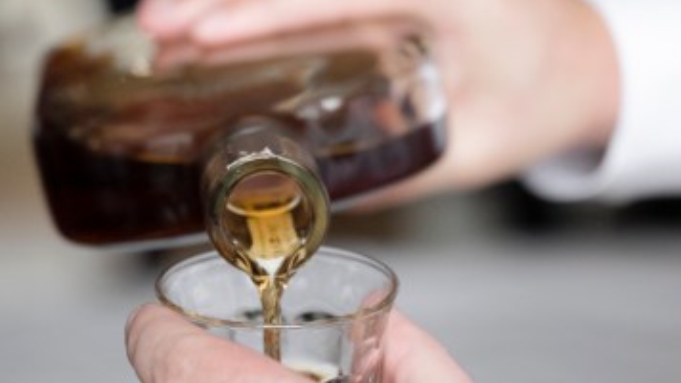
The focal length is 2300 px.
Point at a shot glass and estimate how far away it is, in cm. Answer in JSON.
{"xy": [308, 313], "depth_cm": 48.0}
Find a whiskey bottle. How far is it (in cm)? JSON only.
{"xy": [228, 131], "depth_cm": 54.3}
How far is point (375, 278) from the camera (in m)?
0.464
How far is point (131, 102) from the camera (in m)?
0.567
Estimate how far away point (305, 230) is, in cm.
46.8
